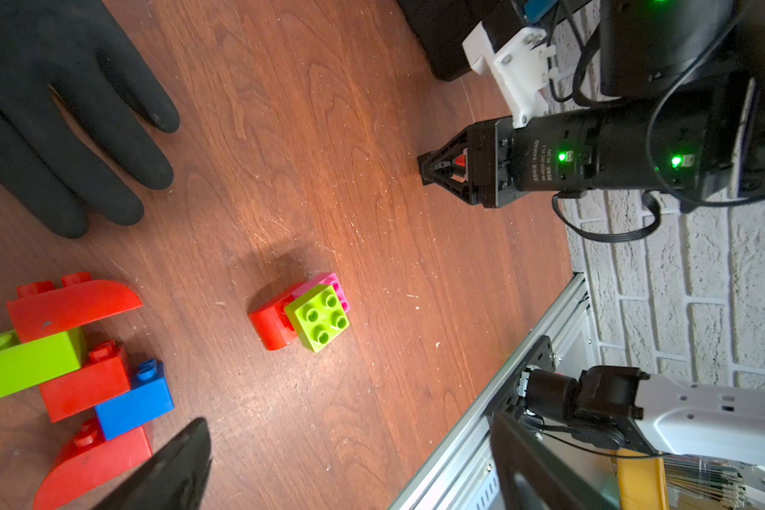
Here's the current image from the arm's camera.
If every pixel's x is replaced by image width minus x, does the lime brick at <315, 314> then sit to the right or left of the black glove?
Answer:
left
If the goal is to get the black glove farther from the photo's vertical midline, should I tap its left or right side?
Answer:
right
